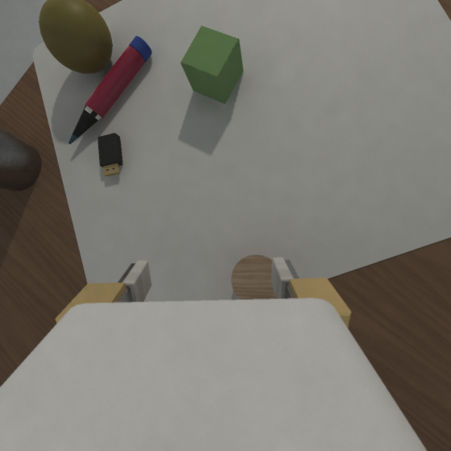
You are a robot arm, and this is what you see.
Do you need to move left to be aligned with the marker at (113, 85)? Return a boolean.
True

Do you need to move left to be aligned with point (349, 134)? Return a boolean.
False

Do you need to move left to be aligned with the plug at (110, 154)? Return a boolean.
True

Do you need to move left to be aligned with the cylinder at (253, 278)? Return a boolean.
False

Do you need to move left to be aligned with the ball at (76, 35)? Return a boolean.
True

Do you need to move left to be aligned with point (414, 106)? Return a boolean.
False

